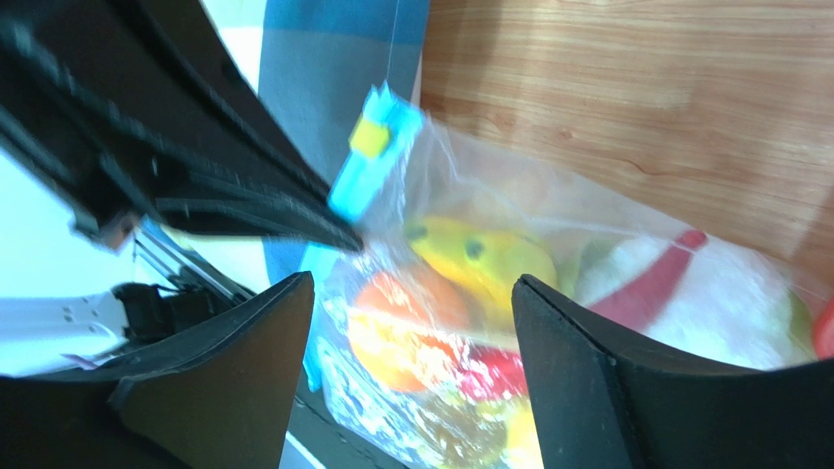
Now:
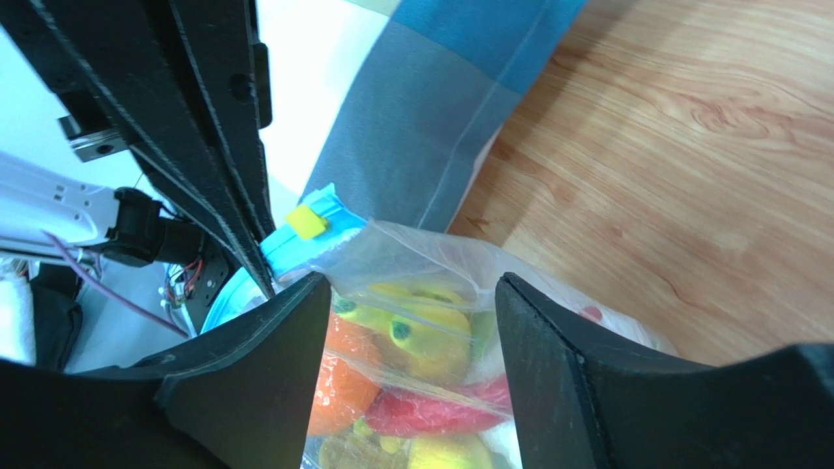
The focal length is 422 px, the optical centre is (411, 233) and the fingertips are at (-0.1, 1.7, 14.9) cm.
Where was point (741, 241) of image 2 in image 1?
[681, 94]
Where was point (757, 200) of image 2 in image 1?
[681, 48]
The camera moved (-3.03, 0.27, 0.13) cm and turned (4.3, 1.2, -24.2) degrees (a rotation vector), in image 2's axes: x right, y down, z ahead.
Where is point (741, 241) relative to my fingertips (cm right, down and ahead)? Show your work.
Same point in image 1: (681, 94)
Lens distortion: small
With the camera's turn undone = (681, 94) rotated by (-4.3, -1.2, 24.2) degrees = (692, 246)
Shift in x = 692 - 741 = -49 px
Pixels from centre = 692 - 411 = 281 px
Depth = (focal length * move right - pixels from centre * move ahead) / shift = (422 * (-3.03) - 281 * 0.13) / (-49) = (-1278.66 - 36.53) / (-49) = -1315.19 / (-49) = 26.8 cm
Right of the camera ≈ 21.3 cm
Down from the camera ≈ 0.5 cm
From the fingertips = (right, down, depth) - fingertips = (21.3, 0.5, 26.8) - (-0.1, 1.7, 14.9) = (21.4, -1.2, 11.9) cm
Between the fingers? no
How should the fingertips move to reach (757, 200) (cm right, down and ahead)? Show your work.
Same point in image 1: (681, 48)
Lens distortion: small
With the camera's turn undone = (681, 48) rotated by (-4.3, -1.2, 24.2) degrees = (708, 205)
Shift in x = 708 - 757 = -49 px
Pixels from centre = 708 - 411 = 297 px
Depth = (focal length * move right - pixels from centre * move ahead) / shift = (422 * (-3.03) - 297 * 0.13) / (-49) = (-1278.66 - 38.61) / (-49) = -1317.27 / (-49) = 26.9 cm
Right of the camera ≈ 22.4 cm
Down from the camera ≈ -2.1 cm
From the fingertips = (right, down, depth) - fingertips = (22.4, -2.1, 26.9) - (-0.1, 1.7, 14.9) = (22.5, -3.8, 12.0) cm
Between the fingers? no
